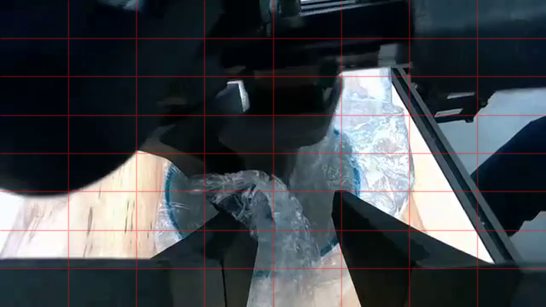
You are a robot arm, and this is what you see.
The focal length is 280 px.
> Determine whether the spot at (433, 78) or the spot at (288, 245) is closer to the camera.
The spot at (433, 78).
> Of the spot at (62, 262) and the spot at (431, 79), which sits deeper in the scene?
The spot at (431, 79).
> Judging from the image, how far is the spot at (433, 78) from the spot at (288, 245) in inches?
3 inches.
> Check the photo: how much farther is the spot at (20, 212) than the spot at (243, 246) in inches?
6 inches.
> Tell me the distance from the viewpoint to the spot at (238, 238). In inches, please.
3 inches.
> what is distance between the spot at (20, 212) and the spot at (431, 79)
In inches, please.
13 inches.
